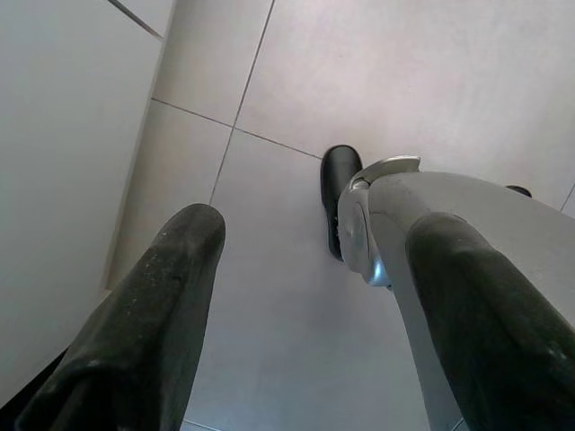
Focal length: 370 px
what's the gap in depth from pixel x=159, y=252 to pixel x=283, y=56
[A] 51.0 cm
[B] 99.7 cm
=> [A] 51.0 cm
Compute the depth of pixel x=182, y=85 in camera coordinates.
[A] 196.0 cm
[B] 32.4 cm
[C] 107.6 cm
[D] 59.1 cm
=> [D] 59.1 cm
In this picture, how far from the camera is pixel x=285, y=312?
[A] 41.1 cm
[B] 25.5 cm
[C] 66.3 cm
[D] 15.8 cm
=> [C] 66.3 cm
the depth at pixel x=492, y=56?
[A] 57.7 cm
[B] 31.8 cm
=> [A] 57.7 cm
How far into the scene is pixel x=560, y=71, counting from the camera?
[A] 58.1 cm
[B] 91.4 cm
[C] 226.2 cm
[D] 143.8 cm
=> [A] 58.1 cm
